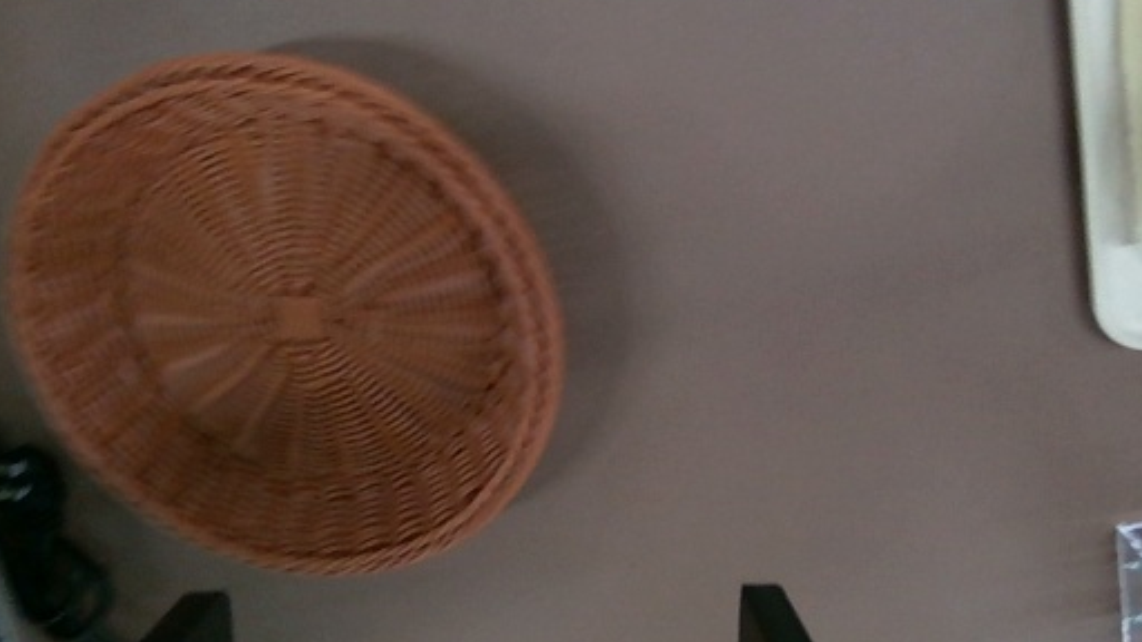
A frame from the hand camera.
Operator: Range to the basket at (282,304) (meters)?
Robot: About 0.479 meters.
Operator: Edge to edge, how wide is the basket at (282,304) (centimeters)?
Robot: Probably around 28.7 centimeters.
